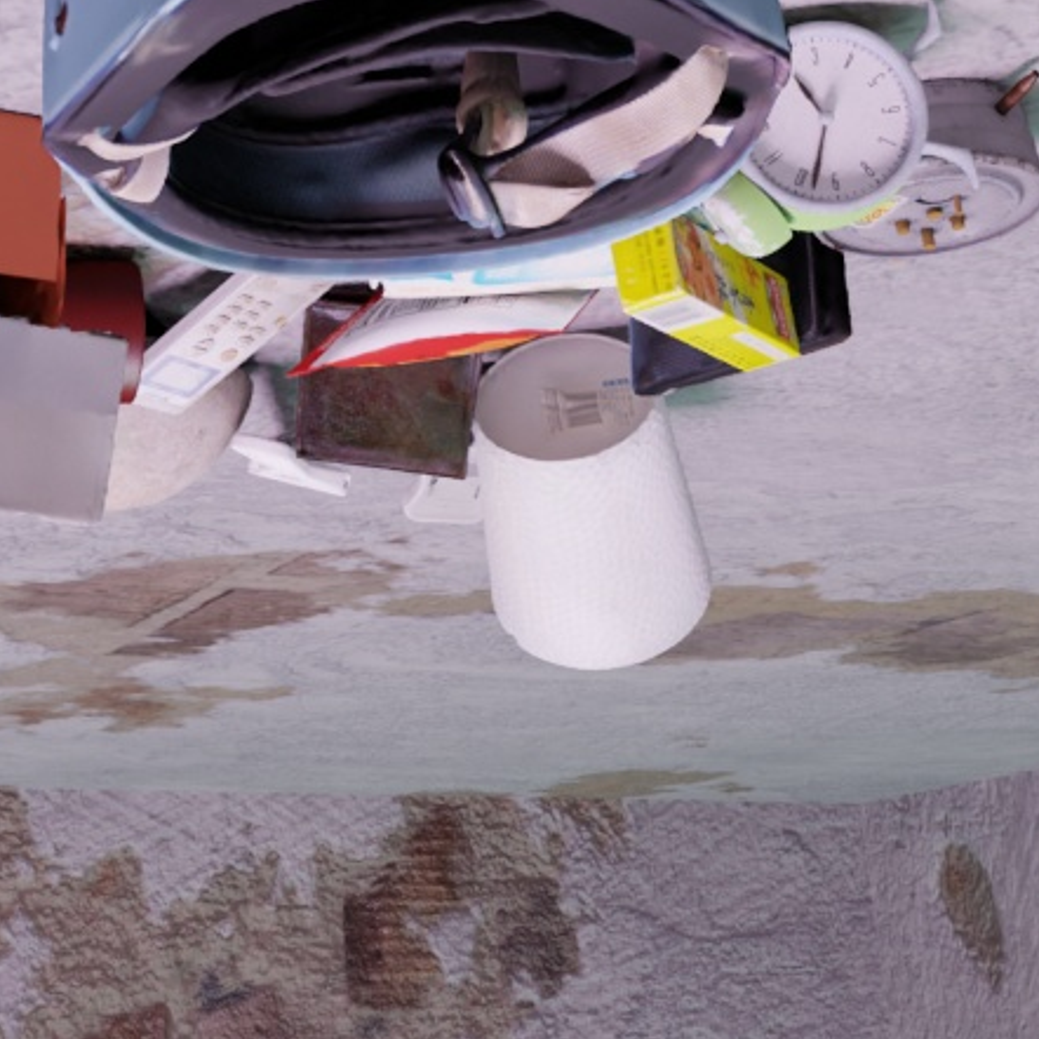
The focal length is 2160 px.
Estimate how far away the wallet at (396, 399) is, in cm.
118.2
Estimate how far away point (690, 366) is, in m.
1.04
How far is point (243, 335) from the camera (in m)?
1.12
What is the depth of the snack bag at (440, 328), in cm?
106.2
